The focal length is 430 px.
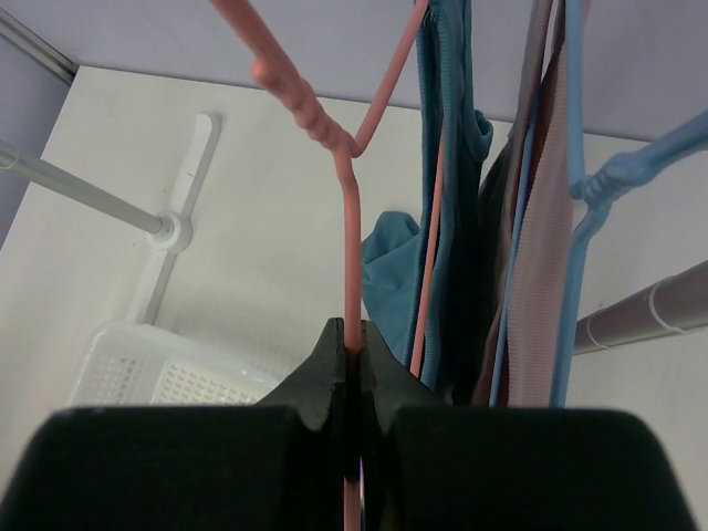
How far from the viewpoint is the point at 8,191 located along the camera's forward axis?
28.32 inches

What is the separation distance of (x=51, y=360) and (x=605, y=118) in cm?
80.4

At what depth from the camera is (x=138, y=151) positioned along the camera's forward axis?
67.5cm

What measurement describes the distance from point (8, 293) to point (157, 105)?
378 mm

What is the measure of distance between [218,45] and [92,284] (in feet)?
1.275

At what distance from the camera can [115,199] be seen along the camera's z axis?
500 millimetres

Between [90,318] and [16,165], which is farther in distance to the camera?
[90,318]

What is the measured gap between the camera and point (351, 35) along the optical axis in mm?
474

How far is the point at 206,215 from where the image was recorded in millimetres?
621

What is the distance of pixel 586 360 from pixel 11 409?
77.9 cm

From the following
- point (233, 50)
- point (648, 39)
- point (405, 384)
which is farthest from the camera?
point (233, 50)

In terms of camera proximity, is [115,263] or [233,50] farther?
[115,263]

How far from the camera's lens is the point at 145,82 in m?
0.703

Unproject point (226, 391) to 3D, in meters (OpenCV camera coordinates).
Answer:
(-0.169, 0.154, 0.552)

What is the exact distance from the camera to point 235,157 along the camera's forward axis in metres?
0.632

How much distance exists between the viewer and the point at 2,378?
64.0cm

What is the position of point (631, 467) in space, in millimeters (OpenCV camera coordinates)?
(20, 14, 31)
